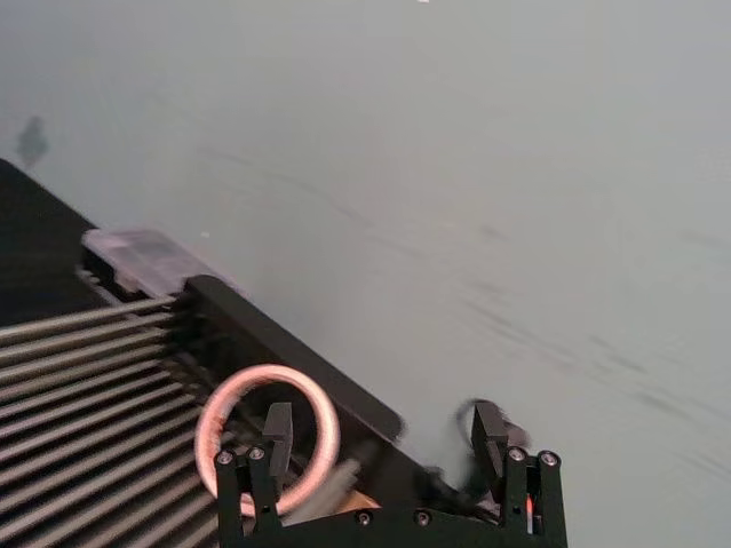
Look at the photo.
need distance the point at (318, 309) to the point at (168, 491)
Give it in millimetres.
209mm

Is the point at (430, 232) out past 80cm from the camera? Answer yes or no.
No

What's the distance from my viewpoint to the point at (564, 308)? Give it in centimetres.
33.7cm

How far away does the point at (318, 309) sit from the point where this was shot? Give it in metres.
0.447m

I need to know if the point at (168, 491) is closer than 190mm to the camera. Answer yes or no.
No

